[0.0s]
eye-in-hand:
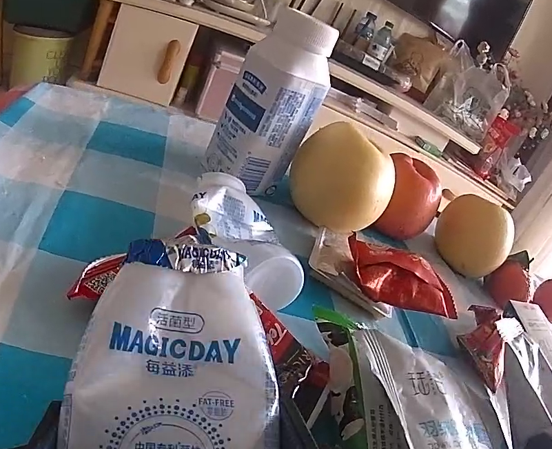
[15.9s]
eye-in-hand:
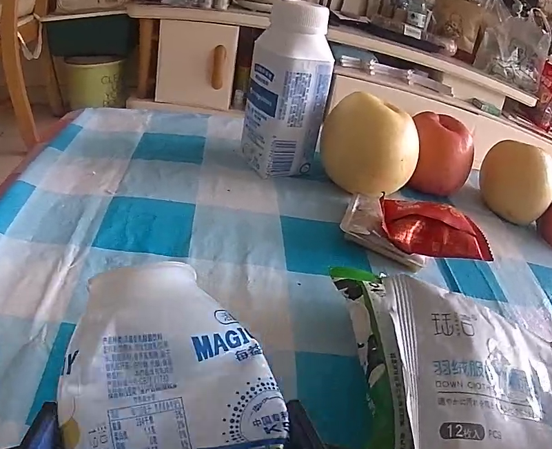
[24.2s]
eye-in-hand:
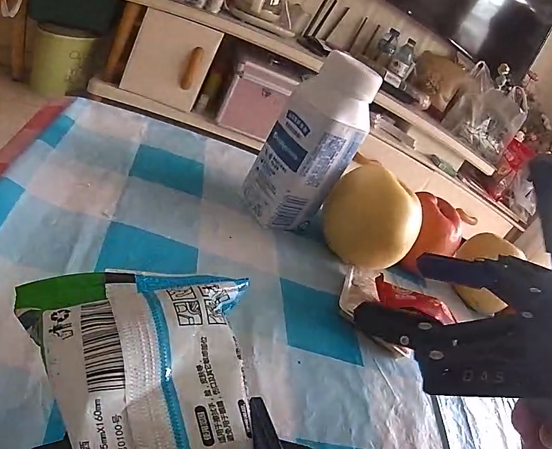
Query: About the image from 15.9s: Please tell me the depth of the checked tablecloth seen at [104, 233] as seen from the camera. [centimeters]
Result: 24
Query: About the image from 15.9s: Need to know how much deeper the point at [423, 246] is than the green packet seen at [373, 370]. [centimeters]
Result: 9
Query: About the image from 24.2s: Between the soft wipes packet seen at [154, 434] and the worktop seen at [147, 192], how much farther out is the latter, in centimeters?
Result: 19
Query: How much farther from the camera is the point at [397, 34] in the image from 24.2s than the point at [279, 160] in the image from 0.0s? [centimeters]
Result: 118
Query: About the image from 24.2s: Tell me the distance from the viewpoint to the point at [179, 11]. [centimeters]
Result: 112
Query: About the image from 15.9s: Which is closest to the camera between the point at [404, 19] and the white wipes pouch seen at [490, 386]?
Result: white wipes pouch seen at [490, 386]
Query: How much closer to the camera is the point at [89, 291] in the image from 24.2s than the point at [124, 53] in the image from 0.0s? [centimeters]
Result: 107
